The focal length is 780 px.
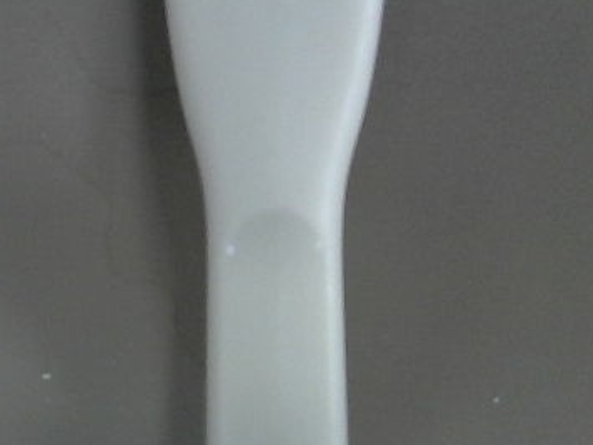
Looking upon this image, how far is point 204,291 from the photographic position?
0.192m

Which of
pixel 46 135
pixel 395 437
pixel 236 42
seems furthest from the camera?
pixel 395 437

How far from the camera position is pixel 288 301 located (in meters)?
0.152

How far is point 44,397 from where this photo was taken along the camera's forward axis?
19.3cm

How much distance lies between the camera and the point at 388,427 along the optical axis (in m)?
0.202

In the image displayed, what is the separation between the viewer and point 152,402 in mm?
196

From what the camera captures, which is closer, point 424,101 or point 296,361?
point 296,361

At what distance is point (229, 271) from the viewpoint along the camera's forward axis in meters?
0.152

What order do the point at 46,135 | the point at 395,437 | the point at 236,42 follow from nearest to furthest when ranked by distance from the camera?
the point at 236,42
the point at 46,135
the point at 395,437

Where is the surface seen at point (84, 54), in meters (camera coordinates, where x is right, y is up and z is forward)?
(-0.050, 0.040, 0.179)

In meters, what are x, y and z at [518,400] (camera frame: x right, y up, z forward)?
(0.054, -0.044, 0.204)

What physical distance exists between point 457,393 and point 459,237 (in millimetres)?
40

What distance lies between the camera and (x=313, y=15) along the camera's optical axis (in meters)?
0.150

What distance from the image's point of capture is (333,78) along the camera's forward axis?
15.2cm

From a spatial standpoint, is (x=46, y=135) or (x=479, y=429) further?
(x=479, y=429)

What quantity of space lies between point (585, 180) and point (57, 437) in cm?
14.5

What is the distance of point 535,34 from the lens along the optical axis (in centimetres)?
18.8

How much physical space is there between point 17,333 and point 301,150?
0.296 feet

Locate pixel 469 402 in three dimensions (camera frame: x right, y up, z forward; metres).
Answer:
(0.042, -0.044, 0.203)

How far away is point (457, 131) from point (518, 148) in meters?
0.015

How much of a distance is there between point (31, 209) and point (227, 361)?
0.067 meters

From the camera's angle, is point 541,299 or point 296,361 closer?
point 296,361
